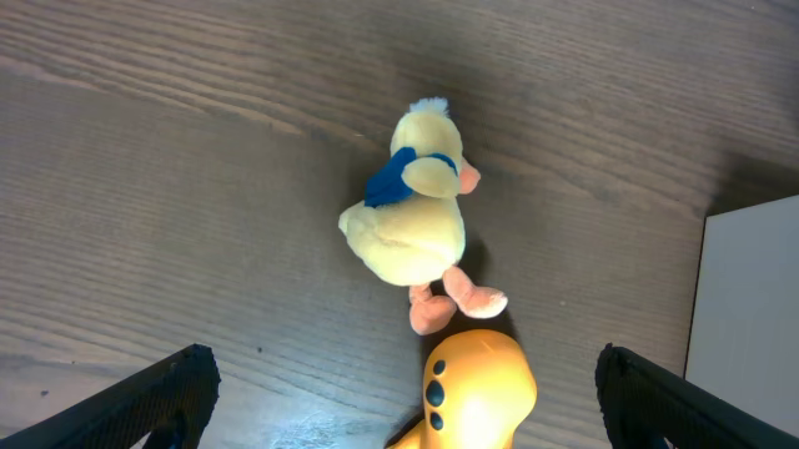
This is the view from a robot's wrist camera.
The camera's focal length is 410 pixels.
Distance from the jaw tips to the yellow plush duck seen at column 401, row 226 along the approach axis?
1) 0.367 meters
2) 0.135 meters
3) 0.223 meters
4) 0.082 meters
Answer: 2
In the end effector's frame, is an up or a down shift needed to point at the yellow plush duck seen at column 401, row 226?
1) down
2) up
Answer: 1
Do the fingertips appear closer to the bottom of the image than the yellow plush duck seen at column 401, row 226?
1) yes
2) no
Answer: 1
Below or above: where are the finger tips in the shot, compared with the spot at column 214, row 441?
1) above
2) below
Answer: 1
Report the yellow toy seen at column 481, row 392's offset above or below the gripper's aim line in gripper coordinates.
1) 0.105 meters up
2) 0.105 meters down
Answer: 2
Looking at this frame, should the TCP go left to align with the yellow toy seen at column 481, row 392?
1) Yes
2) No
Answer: 2
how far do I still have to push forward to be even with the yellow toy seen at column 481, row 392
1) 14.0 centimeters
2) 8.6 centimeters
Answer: 2
